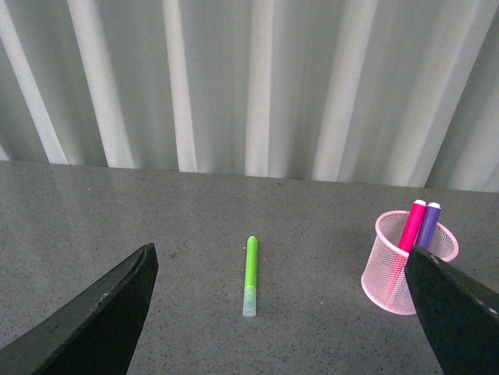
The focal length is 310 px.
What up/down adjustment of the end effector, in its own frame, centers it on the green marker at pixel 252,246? Down by 23.4 centimetres.
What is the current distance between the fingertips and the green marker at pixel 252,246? 36.9 centimetres.
